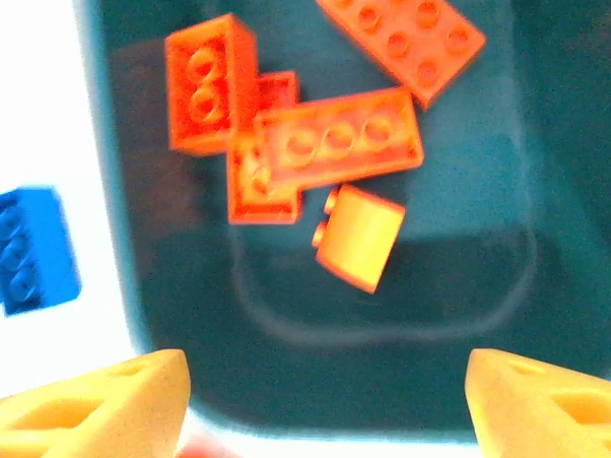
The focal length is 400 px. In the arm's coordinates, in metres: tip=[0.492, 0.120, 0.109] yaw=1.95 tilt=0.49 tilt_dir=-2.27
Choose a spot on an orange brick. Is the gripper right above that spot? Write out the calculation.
Orange brick: at (337, 140)
Going straight down, the gripper lands at: (375, 291)
Offset right in the picture ~ -0.012 m
Offset up in the picture ~ 0.065 m
Picture right, in the arm's axes = (cos(yaw), sin(yaw)) = (cos(1.95), sin(1.95)) = (-0.370, 0.929)
Picture up, in the arm's axes = (-sin(yaw), cos(yaw)) = (-0.929, -0.370)
Move = offset right * picture right + offset up * picture up = -0.012 * (-0.370, 0.929) + 0.065 * (-0.929, -0.370) = (-0.056, -0.035) m
Target = tip + move = (0.492, 0.120) + (-0.056, -0.035) = (0.436, 0.085) m
Distance to move = sqrt((-0.056)**2 + (-0.035)**2) = 0.066 m
Lined up (within 0.02 m)? 0.066 >= 0.02, so no
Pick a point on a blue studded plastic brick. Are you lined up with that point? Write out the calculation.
Blue studded plastic brick: at (39, 277)
Going straight down, the gripper lands at: (375, 291)
Offset right in the picture ~ -0.166 m
Offset up in the picture ~ 0.004 m
Picture right, in the arm's axes = (cos(yaw), sin(yaw)) = (cos(1.95), sin(1.95)) = (-0.370, 0.929)
Picture up, in the arm's axes = (-sin(yaw), cos(yaw)) = (-0.929, -0.370)
Move = offset right * picture right + offset up * picture up = -0.166 * (-0.370, 0.929) + 0.004 * (-0.929, -0.370) = (0.058, -0.156) m
Target = tip + move = (0.492, 0.120) + (0.058, -0.156) = (0.550, -0.036) m
Distance to move = sqrt(0.058**2 + (-0.156)**2) = 0.166 m
Lined up (within 0.02 m)? 0.166 >= 0.02, so no
